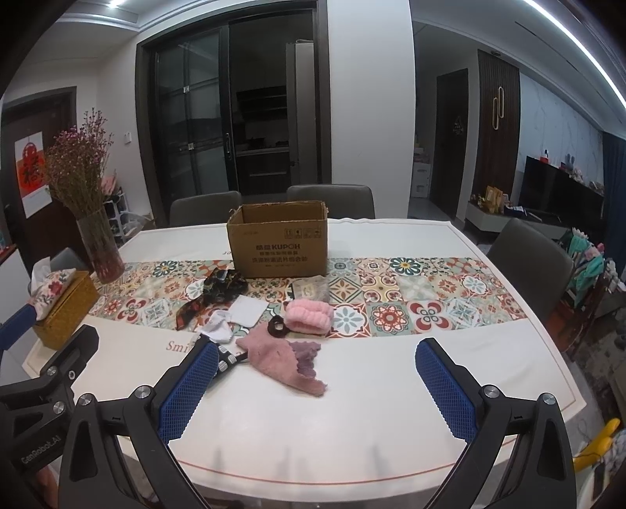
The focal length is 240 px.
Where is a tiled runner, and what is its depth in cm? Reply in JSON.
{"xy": [376, 296], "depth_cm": 53.6}
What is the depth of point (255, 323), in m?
0.472
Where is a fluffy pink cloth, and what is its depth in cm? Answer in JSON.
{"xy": [307, 317], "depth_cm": 43.3}
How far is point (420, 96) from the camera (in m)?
2.852
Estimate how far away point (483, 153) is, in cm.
202.4
